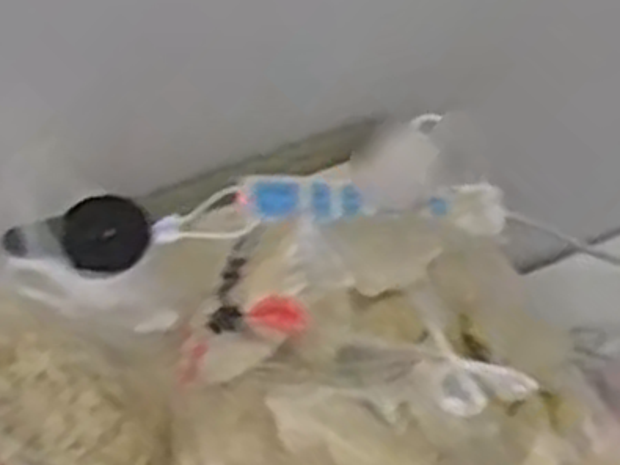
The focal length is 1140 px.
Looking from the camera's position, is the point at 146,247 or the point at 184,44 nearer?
the point at 146,247

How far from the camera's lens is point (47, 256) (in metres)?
0.738

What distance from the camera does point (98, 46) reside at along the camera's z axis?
859 mm

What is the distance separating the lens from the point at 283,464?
2.197 ft

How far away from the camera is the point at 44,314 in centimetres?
73.7

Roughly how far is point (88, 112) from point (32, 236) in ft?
0.492

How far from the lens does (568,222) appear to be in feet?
4.267

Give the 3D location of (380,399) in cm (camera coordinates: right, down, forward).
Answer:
(4.2, 9.9, 67.7)

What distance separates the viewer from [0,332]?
0.712 metres

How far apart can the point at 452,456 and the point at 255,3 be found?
40.4 cm

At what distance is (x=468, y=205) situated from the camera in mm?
893

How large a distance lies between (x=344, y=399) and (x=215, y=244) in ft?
0.493

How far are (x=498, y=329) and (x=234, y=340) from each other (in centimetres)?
18.5

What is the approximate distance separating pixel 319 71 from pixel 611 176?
0.427 meters

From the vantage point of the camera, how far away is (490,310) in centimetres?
77.9

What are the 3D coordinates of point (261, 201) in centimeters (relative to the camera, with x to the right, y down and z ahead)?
(-3.9, -2.4, 89.8)

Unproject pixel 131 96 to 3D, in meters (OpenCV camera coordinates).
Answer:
(-0.140, -0.106, 0.894)

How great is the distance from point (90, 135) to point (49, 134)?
0.031 metres

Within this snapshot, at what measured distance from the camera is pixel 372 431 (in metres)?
0.657

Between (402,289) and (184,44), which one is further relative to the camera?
(184,44)
